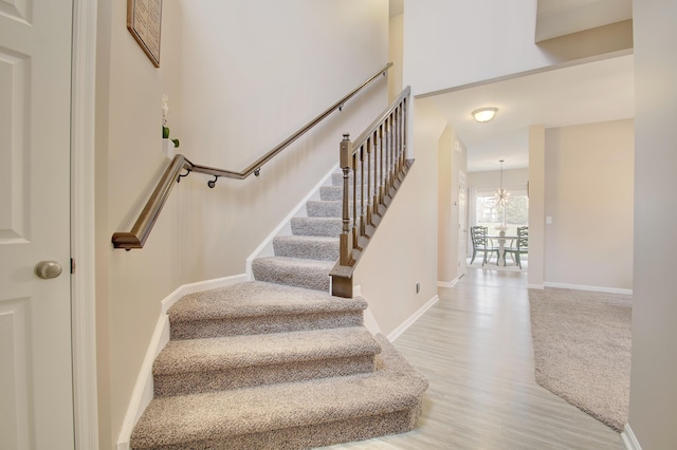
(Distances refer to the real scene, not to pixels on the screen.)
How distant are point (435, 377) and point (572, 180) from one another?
4680 millimetres

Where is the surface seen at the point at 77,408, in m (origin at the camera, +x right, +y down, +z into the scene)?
(-0.92, 0.65, 1.02)

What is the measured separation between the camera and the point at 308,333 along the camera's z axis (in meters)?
1.83

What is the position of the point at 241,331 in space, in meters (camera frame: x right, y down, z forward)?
(-0.60, 0.66, 1.78)

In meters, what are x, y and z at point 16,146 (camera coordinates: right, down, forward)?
(-1.01, -0.25, 0.90)

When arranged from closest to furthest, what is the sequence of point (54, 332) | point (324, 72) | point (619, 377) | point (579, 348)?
point (54, 332) → point (619, 377) → point (579, 348) → point (324, 72)

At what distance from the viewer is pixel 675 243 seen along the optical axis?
1.08 m

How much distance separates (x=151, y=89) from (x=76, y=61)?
1.62 feet

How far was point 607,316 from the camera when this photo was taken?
3418mm

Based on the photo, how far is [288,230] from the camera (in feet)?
9.57

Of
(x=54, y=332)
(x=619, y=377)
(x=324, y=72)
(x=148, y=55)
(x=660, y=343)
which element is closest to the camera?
(x=54, y=332)

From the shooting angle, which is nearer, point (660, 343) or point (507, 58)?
point (660, 343)

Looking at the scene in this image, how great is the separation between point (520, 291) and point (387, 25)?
477 centimetres

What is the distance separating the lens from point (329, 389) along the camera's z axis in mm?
1549

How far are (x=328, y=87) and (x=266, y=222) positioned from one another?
6.17ft

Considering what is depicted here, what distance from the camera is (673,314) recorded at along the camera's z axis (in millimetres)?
1087

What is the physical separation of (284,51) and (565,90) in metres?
3.38

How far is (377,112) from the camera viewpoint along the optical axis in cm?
441

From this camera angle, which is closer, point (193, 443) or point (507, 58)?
point (193, 443)

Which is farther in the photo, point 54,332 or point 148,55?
point 148,55

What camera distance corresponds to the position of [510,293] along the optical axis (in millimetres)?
4504

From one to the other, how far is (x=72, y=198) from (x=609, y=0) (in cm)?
333

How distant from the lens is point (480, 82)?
9.42 ft
